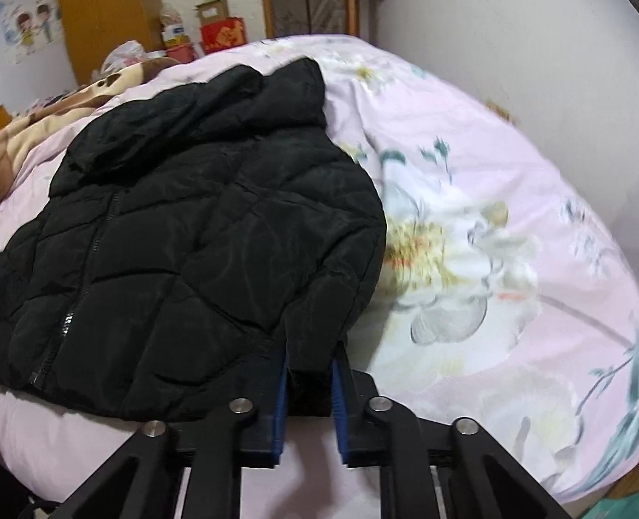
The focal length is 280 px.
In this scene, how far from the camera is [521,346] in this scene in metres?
0.120

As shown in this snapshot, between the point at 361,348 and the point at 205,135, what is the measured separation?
30.4cm

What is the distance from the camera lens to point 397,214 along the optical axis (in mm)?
227

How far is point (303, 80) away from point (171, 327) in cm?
35.4

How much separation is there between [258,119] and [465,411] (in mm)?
344

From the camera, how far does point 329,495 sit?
0.102 m

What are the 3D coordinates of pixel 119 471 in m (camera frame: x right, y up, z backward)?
(-0.048, -0.050, -0.040)

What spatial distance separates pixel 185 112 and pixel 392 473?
397 mm

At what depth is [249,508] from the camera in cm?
10.5

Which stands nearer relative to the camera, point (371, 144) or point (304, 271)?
point (304, 271)

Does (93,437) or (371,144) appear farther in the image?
(371,144)

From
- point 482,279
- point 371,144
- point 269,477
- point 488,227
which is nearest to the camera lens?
point 269,477

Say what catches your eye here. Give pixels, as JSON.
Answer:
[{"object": "white wall", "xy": [538, 54]}]

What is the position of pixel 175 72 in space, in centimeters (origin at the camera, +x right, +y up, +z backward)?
(-55.4, 76.1, -84.2)

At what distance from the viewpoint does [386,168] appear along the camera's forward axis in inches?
9.79

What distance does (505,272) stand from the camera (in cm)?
17.0

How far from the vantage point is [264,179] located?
230 mm

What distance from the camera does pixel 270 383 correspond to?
8.6cm
